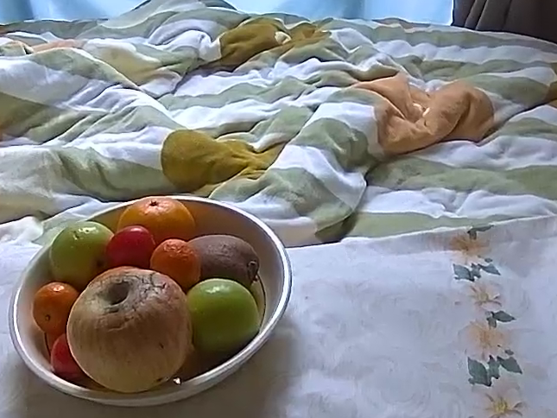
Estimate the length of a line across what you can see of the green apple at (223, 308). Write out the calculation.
Physical span ≈ 4.5 cm
Edge pixels: (219, 279), (230, 353)
Span in pixels = √((230 - 219)² + (353 - 279)²) = 75 px
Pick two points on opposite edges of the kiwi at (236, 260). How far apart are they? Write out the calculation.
Physical span ≈ 4.2 cm
Edge pixels: (197, 254), (258, 264)
Span in pixels = √((258 - 197)² + (264 - 254)²) = 62 px
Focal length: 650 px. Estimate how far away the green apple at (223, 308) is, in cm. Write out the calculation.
Distance from the camera = focal length · physical span / span in pixels = 650 · 4.5 / 75 = 39.0 cm
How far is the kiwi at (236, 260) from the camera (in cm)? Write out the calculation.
Distance from the camera = focal length · physical span / span in pixels = 650 · 4.2 / 62 = 44.0 cm
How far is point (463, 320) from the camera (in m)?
0.436
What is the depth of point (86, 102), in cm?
97.7
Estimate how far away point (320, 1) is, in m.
1.484
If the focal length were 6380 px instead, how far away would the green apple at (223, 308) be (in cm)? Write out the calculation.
Distance from the camera = focal length · physical span / span in pixels = 6380 · 4.5 / 75 = 382.8 cm
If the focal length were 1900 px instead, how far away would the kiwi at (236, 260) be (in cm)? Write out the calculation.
Distance from the camera = focal length · physical span / span in pixels = 1900 · 4.2 / 62 = 128.7 cm
